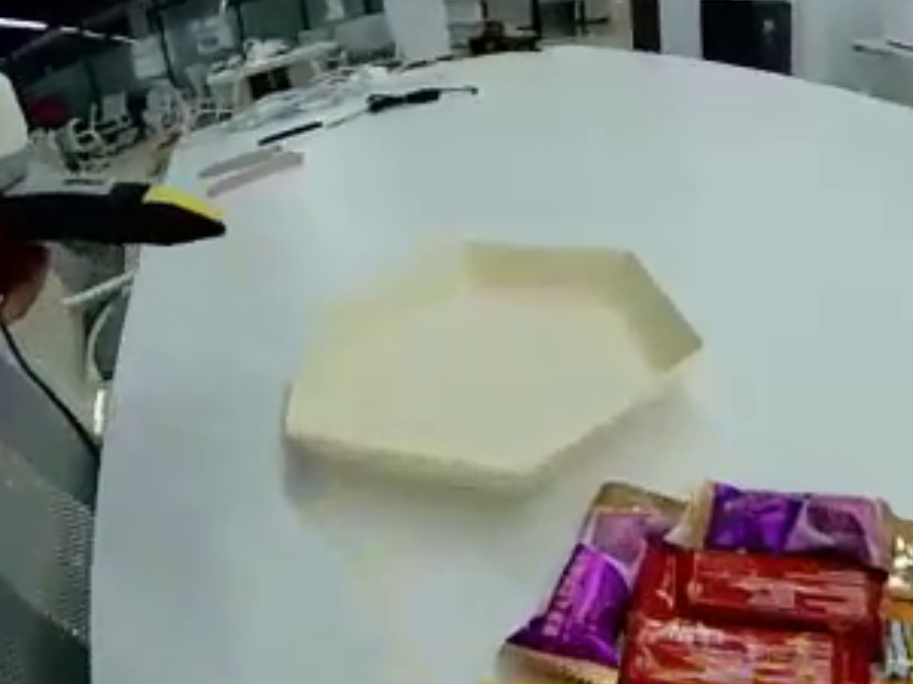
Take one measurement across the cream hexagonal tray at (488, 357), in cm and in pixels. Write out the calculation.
Real size ≈ 19.4 cm
Edge pixels: (305, 356), (672, 372)
Size in pixels = √((672 - 305)² + (372 - 356)²) = 367 px
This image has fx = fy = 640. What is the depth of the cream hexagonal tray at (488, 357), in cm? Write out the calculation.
Depth = focal length · real size / size in pixels = 640 · 19.4 / 367 = 33.8 cm
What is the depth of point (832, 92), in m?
0.969
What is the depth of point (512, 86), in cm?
111.6
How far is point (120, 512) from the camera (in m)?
0.285
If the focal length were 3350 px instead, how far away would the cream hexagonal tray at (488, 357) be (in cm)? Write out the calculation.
Depth = focal length · real size / size in pixels = 3350 · 19.4 / 367 = 177.1 cm
